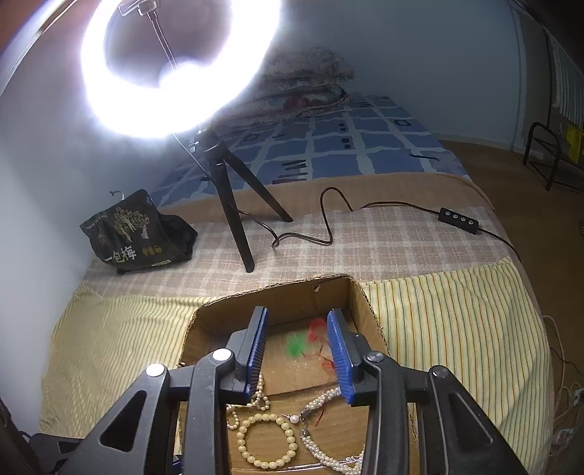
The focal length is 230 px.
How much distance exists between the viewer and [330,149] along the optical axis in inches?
22.71

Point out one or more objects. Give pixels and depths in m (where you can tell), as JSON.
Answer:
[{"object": "blurred green tassel", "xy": [294, 347], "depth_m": 0.220}, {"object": "single pearl drop", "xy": [294, 419], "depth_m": 0.168}, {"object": "round cream bead bracelet", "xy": [266, 440]}, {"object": "shallow corrugated cardboard box", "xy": [359, 292], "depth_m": 0.187}, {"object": "striped cloth", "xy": [456, 322], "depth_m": 0.191}]

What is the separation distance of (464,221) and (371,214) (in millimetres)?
156

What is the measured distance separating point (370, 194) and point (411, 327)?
0.25 metres

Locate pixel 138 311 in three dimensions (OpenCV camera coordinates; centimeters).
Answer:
(-26.4, 9.7, 30.6)

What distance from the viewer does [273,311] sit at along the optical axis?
0.23m

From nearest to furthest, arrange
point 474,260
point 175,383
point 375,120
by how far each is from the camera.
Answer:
point 175,383, point 474,260, point 375,120

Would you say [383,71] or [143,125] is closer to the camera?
[143,125]

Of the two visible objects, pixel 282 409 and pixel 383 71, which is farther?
pixel 383 71

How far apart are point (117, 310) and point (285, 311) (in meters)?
0.34

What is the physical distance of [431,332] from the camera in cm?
19.6

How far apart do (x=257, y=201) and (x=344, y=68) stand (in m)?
0.73

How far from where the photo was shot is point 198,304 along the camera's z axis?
0.28 meters

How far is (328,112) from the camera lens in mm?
840

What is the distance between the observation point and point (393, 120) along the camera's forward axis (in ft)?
2.29

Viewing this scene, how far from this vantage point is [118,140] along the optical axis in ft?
1.72

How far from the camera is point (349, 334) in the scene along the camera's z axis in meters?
0.10

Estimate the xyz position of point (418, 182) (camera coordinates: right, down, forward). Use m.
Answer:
(0.243, -0.138, 0.373)
